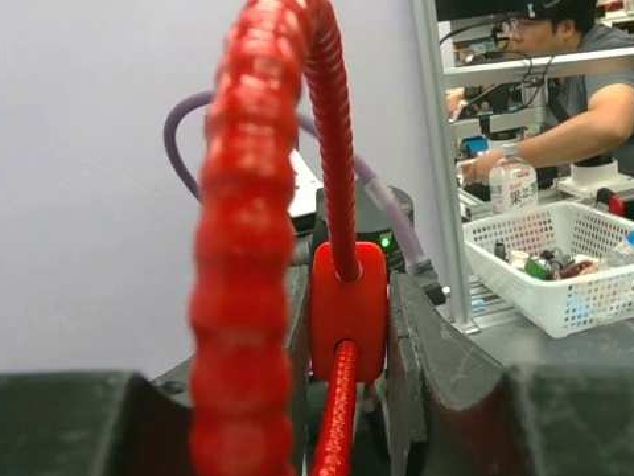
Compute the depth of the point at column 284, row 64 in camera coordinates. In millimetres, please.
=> 56 mm
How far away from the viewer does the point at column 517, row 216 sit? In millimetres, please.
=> 1089 mm
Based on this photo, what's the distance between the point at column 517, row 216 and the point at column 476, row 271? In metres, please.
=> 0.164 m
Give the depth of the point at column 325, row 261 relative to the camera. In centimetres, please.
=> 13.3 cm
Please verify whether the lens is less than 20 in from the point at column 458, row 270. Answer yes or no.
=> no
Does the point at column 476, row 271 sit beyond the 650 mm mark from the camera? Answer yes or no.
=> yes
